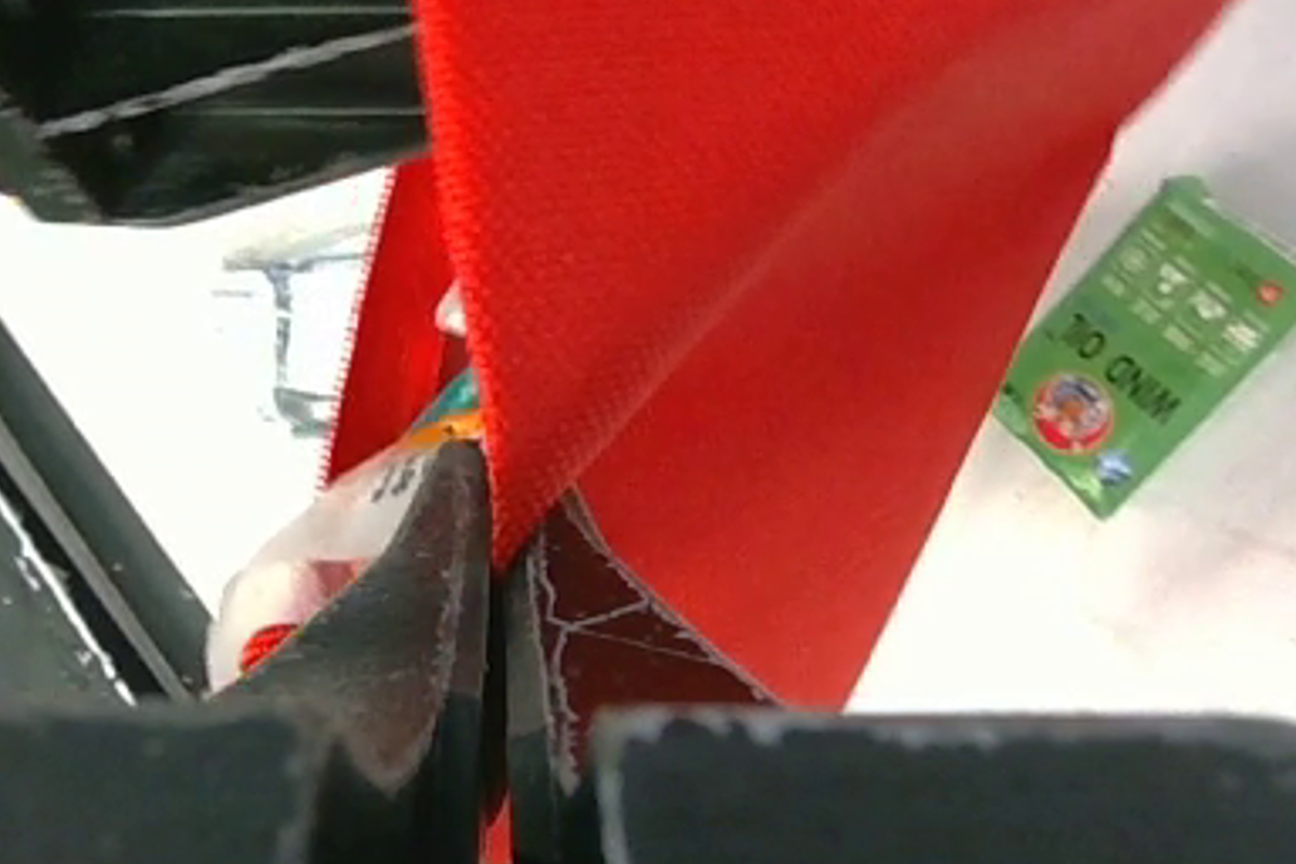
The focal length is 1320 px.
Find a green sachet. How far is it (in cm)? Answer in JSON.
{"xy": [1189, 298], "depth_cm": 23.6}
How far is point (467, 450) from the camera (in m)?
0.14
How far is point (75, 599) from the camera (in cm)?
44.0
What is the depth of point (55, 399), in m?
0.45
